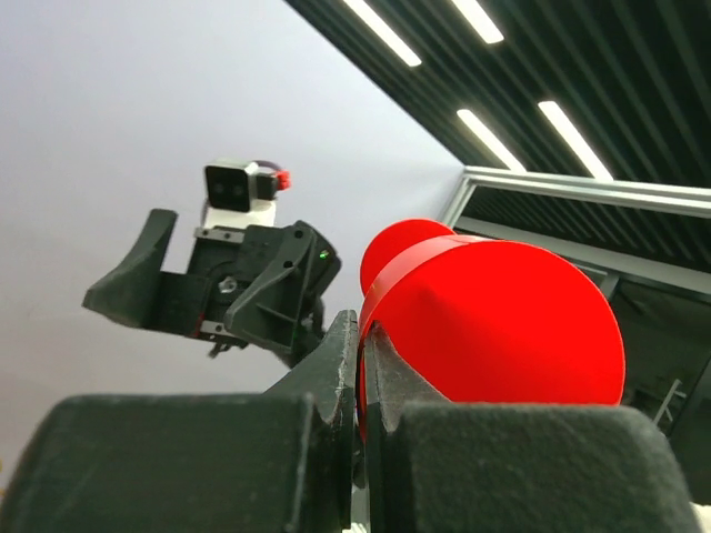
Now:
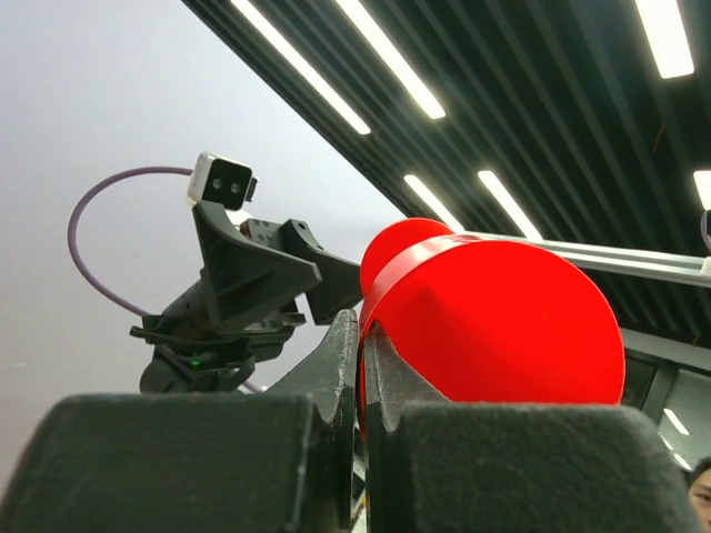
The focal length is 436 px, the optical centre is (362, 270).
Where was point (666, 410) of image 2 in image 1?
out of view
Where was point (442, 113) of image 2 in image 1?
[500, 37]
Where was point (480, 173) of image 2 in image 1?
[542, 105]
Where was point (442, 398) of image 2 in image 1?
on the gripper
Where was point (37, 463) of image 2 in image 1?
on the gripper
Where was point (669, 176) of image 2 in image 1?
out of view
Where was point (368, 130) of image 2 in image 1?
[418, 61]
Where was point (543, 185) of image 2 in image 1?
[614, 116]
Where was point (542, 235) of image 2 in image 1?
[612, 174]
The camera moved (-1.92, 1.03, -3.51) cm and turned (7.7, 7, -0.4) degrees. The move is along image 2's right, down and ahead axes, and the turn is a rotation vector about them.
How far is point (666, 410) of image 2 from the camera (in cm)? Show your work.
Same point in image 1: out of view, so can't triangulate
Depth ~ 357.5 cm
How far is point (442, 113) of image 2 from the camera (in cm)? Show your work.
Same point in image 1: (500, 37)
Lens distortion: small
With the camera's turn undone = (500, 37) rotated by (-7.7, -7, 0.4) degrees = (438, 114)
Parallax in x = 438 - 442 = -4 px, too small to triangulate
Depth ~ 251.9 cm
